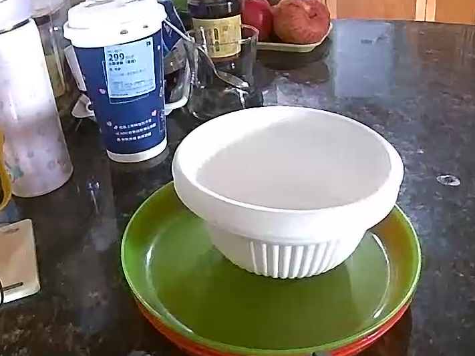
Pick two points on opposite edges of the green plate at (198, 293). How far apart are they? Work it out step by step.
True size ≈ 16.8 cm
Opposite edges: (122, 269), (412, 299)
Size in pixels = √((412 − 122)² + (299 − 269)²) = 292 px
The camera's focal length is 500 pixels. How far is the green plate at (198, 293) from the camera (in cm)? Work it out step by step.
Distance from the camera = focal length × true size / size in pixels = 500 × 16.8 / 292 = 28.8 cm
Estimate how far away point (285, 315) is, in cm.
28.9
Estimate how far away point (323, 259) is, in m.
0.260
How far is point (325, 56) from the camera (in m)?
0.656
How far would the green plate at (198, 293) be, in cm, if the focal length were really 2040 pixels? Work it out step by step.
Distance from the camera = focal length × true size / size in pixels = 2040 × 16.8 / 292 = 117.4 cm
